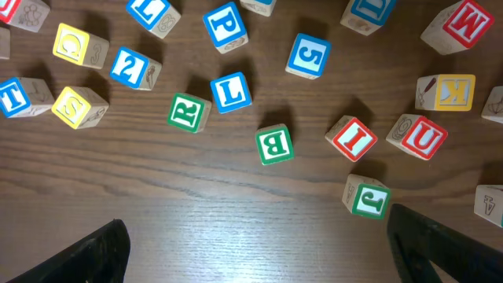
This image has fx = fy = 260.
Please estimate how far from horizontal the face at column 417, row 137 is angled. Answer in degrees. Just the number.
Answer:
0
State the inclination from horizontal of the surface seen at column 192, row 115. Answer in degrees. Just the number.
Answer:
1
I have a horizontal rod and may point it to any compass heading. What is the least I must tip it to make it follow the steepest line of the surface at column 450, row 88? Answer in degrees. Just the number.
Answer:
1
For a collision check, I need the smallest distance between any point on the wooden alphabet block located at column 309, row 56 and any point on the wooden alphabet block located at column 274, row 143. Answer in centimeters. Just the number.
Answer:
4.5
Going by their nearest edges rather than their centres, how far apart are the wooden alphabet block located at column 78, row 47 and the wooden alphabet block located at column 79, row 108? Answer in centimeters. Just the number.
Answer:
2.0
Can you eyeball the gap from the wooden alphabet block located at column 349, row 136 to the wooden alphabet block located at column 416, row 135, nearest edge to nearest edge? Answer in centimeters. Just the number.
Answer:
1.7
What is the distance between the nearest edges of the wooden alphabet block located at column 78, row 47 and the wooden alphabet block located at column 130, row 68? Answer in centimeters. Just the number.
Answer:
2.5
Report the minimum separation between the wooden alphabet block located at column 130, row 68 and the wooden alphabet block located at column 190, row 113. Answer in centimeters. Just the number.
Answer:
3.0
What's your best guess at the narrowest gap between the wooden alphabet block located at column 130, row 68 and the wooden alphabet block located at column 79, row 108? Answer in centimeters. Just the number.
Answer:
3.2
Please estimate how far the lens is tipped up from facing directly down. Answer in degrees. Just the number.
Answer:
9
